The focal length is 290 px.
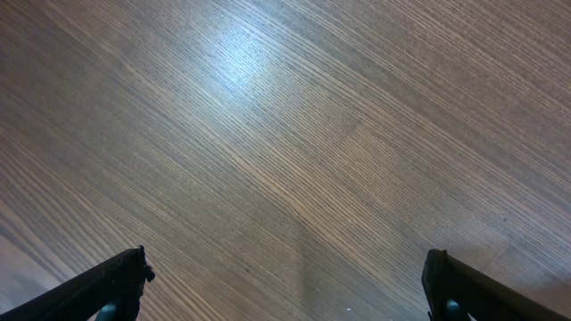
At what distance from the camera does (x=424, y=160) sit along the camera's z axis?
0.246 m

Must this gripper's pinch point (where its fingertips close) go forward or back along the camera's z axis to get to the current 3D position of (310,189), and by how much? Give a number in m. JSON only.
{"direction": "forward", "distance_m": 0.164}

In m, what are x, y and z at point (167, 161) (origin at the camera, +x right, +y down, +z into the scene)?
(-0.112, 0.001, 0.272)

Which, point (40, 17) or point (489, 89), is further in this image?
point (40, 17)

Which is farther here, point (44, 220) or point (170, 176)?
point (44, 220)

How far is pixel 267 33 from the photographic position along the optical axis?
252 mm

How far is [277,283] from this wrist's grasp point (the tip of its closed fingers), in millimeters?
193

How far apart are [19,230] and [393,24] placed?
41.5 cm

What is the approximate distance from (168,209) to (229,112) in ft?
0.362

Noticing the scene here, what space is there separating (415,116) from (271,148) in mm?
126

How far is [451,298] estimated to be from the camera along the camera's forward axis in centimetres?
8.0

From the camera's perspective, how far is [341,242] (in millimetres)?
260

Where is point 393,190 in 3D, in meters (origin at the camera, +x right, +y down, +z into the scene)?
(0.093, 0.025, 0.251)

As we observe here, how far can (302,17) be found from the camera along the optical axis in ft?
0.813

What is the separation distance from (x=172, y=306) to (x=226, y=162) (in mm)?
155

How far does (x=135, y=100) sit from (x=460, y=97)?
0.947 ft

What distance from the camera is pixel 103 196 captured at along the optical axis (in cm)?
28.3

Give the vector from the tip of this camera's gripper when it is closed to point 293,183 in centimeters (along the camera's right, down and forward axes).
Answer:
(0.8, -1.4, 16.5)

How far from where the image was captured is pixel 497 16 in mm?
231

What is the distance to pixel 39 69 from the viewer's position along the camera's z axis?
0.279 metres

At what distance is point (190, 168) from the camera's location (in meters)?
0.270

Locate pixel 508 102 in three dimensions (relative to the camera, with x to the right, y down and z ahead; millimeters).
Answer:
(182, -49, 235)

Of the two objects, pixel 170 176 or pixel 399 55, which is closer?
pixel 399 55

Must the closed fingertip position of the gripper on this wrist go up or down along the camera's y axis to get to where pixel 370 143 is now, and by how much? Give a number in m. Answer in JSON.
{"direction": "up", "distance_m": 0.049}

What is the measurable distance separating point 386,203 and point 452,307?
176 mm
